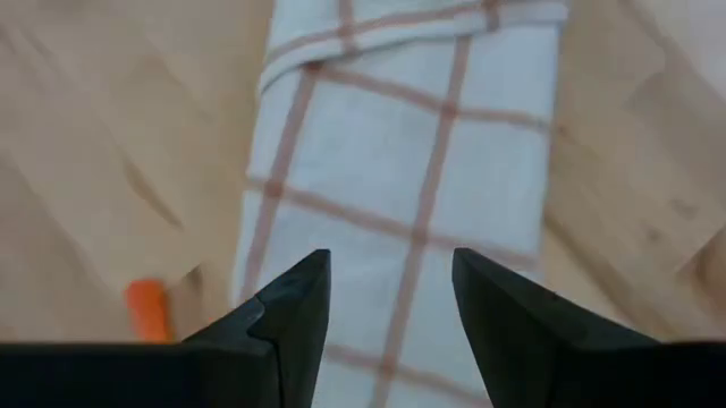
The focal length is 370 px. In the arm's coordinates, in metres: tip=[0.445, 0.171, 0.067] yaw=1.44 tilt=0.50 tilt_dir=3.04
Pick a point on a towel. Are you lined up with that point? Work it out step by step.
Towel: at (397, 170)
Going straight down, the gripper lands at: (386, 260)
Offset right in the picture ~ 0.006 m
Offset up in the picture ~ 0.041 m
Picture right, in the arm's axes = (cos(yaw), sin(yaw)) = (cos(1.44), sin(1.44)) = (0.130, 0.991)
Picture up, in the arm's axes = (-sin(yaw), cos(yaw)) = (-0.991, 0.130)
Move = offset right * picture right + offset up * picture up = 0.006 * (0.130, 0.991) + 0.041 * (-0.991, 0.130) = (-0.040, 0.011) m
New position = tip + move = (0.445, 0.171) + (-0.040, 0.011) = (0.405, 0.182) m
Distance to move = sqrt((-0.040)**2 + 0.011**2) = 0.041 m
Lined up (within 0.02 m)? 0.041 >= 0.02, so no
